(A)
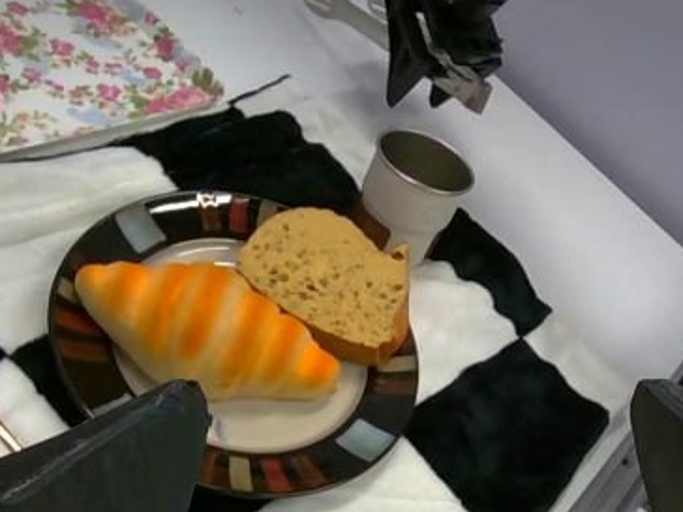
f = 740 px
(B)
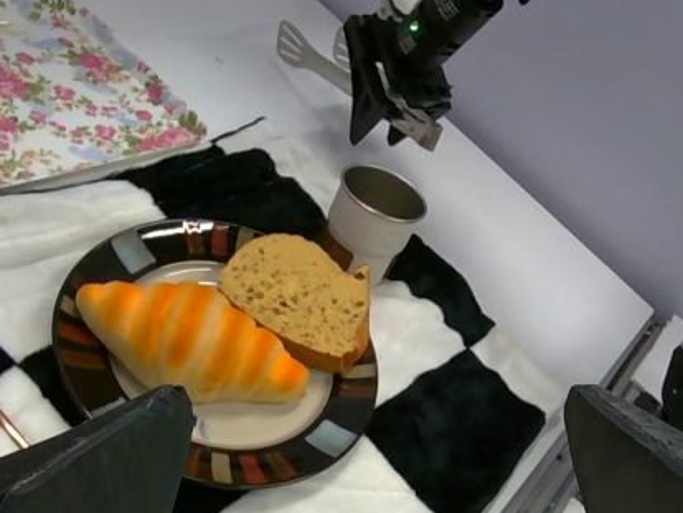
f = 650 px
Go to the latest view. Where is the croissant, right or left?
Left.

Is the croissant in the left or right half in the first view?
Left.

